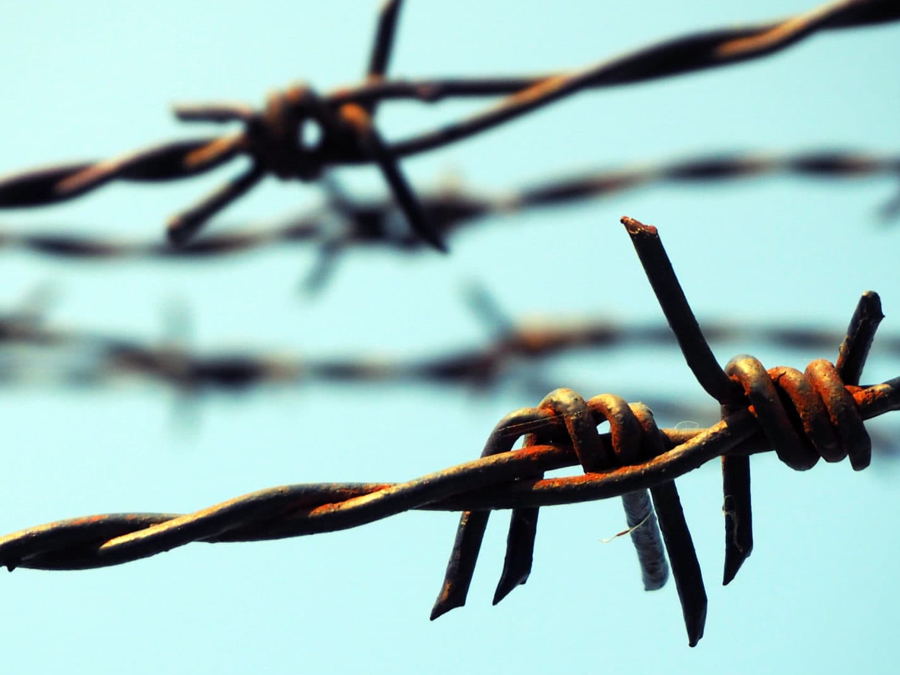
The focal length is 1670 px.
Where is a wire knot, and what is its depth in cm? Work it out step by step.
Position in the image: (811, 413)
Opposite edges: (728, 363), (869, 455)
Size in pixels = √((869 - 728)² + (455 - 363)²) = 168 px
Real size ≈ 1.7 cm
Distance from the camera = focal length · real size / size in pixels = 1670 · 1.7 / 168 = 16.9 cm
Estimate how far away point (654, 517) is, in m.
0.173
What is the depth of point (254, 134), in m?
0.237
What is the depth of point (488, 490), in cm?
17.2
